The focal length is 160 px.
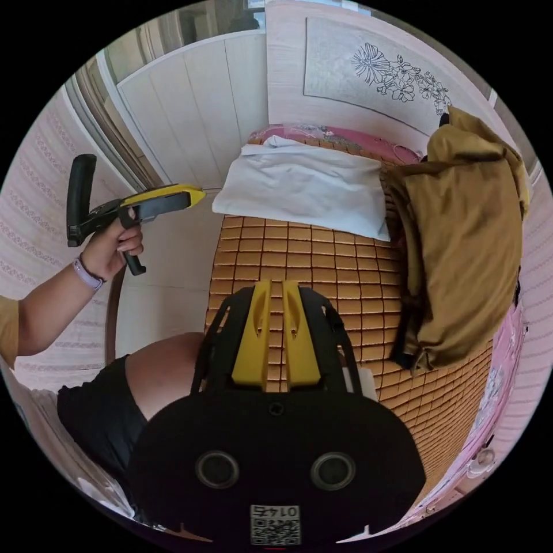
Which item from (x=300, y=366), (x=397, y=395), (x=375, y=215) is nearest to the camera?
(x=300, y=366)

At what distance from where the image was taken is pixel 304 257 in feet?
0.775

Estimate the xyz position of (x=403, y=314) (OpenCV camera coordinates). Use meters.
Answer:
(0.205, 0.050, 0.206)

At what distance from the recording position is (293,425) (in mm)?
39

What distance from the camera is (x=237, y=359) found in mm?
66

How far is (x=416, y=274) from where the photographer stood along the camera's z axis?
0.544 feet

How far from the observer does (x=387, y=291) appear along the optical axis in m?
0.218

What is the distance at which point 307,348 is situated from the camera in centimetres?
6.9

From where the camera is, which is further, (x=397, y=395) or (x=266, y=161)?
(x=266, y=161)

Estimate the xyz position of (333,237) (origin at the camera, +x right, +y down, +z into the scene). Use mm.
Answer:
(95, -72, 244)

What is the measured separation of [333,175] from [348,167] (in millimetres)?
55

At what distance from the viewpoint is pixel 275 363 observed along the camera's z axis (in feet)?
0.653

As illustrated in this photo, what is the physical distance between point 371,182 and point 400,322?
281 mm

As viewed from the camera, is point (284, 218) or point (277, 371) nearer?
point (277, 371)

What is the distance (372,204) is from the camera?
0.825 ft

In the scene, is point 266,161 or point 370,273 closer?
point 370,273

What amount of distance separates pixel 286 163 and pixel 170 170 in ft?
2.834

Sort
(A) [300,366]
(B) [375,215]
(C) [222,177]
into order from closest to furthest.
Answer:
(A) [300,366] < (B) [375,215] < (C) [222,177]

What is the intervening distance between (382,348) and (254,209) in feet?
0.979

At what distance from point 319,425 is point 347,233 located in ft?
0.875

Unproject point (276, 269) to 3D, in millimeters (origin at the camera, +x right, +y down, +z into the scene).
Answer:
(2, -19, 233)

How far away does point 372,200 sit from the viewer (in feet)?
0.832

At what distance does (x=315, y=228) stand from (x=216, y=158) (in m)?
0.773
